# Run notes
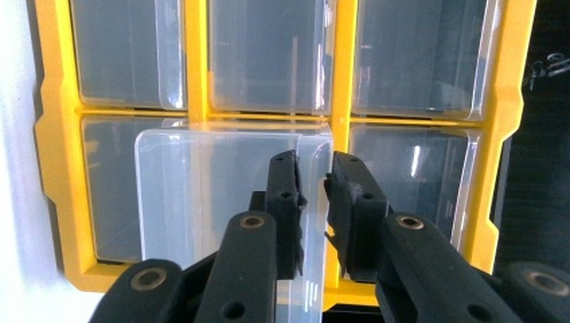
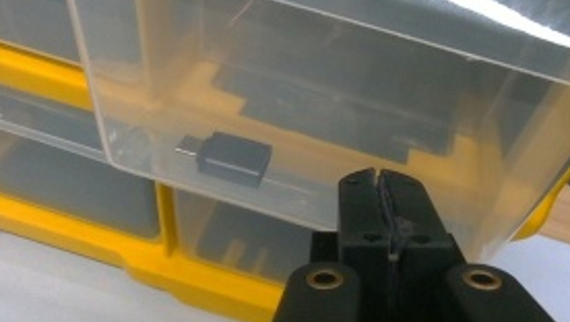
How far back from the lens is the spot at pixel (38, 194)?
roughly 22.8 cm

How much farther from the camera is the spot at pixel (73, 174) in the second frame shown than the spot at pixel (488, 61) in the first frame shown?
3.4 cm

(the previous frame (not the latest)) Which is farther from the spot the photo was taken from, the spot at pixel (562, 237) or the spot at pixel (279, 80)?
the spot at pixel (562, 237)

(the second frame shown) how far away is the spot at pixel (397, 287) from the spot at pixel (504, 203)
roughly 6.7 cm

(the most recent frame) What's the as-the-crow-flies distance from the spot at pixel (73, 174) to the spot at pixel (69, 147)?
roughly 3.7 cm

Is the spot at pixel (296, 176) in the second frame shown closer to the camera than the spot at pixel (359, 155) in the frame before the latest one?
yes

